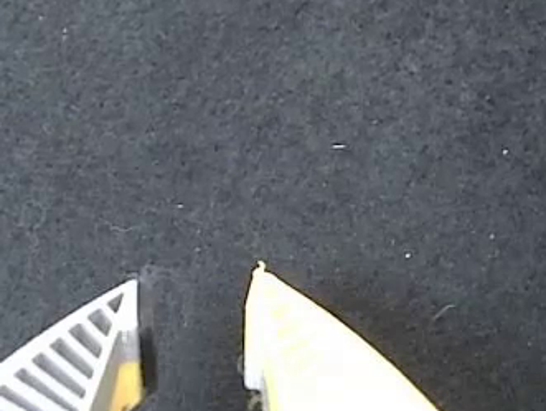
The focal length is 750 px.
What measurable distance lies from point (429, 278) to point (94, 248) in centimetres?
6.7

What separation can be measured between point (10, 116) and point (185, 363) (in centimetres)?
6.3

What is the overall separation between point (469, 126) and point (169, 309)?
7.1cm

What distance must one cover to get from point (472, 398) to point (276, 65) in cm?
7.6

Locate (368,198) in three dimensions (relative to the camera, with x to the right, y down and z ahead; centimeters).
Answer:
(1.9, -0.1, 15.4)

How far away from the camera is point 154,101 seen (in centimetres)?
15.5

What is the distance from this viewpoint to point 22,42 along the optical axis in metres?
0.15

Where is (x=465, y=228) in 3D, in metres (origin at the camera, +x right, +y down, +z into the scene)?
(0.038, 0.004, 0.154)

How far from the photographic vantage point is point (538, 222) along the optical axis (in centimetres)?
15.5

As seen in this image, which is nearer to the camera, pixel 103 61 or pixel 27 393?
pixel 27 393

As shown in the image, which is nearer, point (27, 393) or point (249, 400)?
point (27, 393)

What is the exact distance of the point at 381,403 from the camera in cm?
9.9

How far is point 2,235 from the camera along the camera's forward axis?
0.15 meters

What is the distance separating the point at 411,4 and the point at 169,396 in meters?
0.10

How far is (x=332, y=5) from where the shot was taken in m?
0.16

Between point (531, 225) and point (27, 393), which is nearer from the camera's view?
point (27, 393)

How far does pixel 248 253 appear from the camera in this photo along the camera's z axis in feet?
0.50

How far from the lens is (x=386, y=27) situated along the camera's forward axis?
0.16 m

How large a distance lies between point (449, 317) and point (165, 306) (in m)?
0.06

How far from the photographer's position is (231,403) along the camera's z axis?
14.7cm

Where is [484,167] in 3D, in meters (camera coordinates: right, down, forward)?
(0.042, -0.008, 0.156)
